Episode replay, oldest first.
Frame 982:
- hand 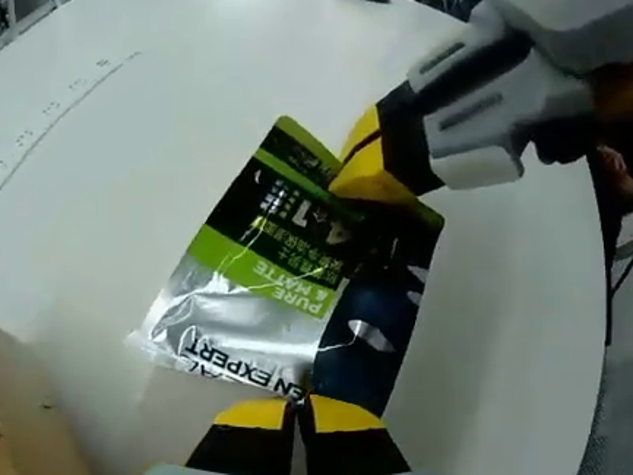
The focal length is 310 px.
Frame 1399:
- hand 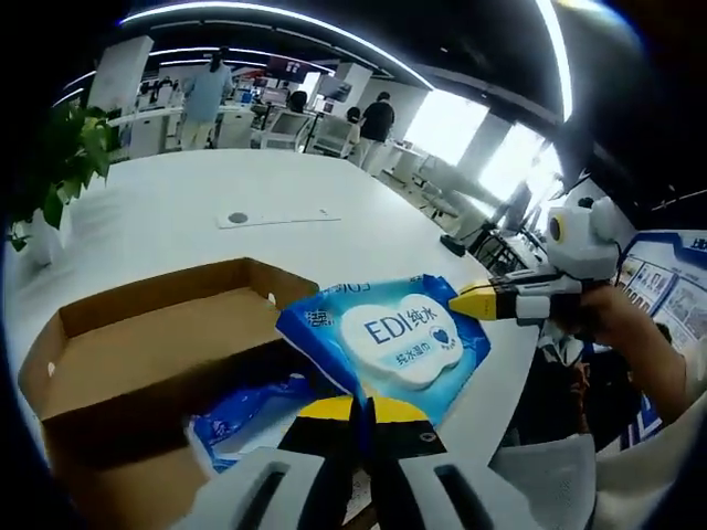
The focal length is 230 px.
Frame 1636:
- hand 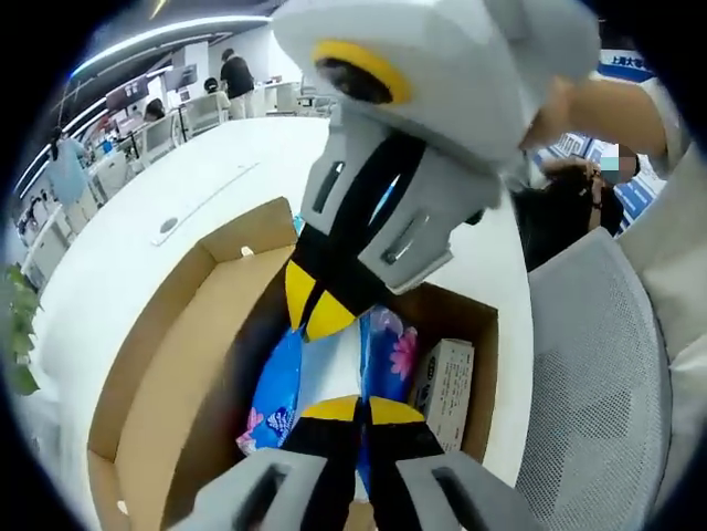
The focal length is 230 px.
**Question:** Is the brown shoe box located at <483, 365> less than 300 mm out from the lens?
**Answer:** yes

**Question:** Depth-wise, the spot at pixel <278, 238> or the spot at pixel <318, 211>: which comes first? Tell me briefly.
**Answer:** The spot at pixel <318, 211> is nearer.

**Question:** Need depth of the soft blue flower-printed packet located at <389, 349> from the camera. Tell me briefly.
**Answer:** Roughly 154 mm from the viewpoint.

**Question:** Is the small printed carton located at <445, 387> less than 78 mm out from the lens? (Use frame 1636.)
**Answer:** no

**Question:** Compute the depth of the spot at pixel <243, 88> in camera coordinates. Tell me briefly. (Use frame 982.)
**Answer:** The spot at pixel <243, 88> sits about 240 mm away.

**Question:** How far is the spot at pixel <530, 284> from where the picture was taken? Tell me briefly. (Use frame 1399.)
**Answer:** Around 173 mm.

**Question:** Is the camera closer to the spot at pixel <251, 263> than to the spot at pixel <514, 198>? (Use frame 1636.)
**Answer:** yes

